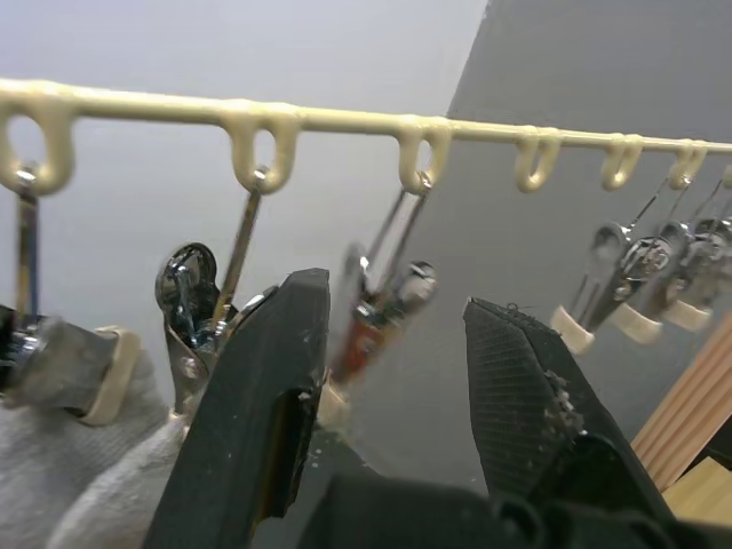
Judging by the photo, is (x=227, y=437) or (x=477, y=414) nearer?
(x=227, y=437)

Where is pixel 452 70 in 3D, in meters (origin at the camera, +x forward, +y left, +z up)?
(0.870, -0.163, 0.395)

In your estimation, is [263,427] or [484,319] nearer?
[263,427]

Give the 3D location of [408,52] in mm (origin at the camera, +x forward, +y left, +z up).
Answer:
(816, -74, 404)

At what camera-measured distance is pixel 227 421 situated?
6.0cm

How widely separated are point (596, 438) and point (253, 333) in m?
0.054

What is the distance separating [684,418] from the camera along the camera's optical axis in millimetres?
466

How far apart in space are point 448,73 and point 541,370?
90.4 cm

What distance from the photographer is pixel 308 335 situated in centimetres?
7.4

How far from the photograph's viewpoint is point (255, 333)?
0.246 feet

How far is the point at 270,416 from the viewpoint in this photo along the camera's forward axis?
0.199 feet

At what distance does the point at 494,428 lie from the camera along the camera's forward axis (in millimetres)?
81

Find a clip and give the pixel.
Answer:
(379, 309)

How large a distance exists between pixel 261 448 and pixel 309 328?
0.076 ft

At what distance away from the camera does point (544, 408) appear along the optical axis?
6.8 cm

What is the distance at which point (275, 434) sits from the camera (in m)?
0.061

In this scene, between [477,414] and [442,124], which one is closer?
[477,414]

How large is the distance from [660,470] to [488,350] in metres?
0.539
